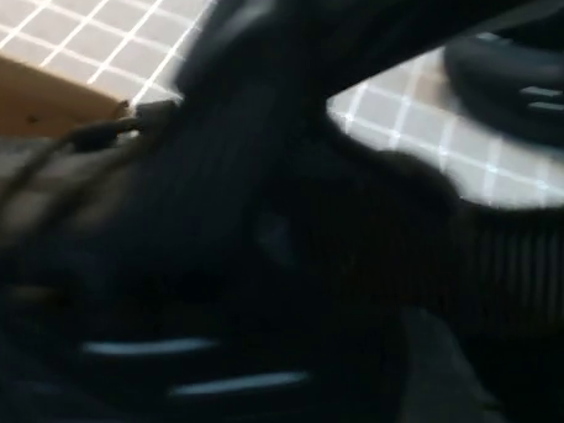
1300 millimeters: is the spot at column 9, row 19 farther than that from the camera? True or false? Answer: false
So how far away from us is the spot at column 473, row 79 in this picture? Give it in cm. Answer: 63.1 centimeters
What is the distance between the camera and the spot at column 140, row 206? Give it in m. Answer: 0.146 meters
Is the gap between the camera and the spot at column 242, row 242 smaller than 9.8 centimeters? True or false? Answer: false
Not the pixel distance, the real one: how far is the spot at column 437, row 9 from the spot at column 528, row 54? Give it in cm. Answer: 51.7 centimeters
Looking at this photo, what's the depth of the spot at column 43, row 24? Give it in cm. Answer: 61.2 centimeters
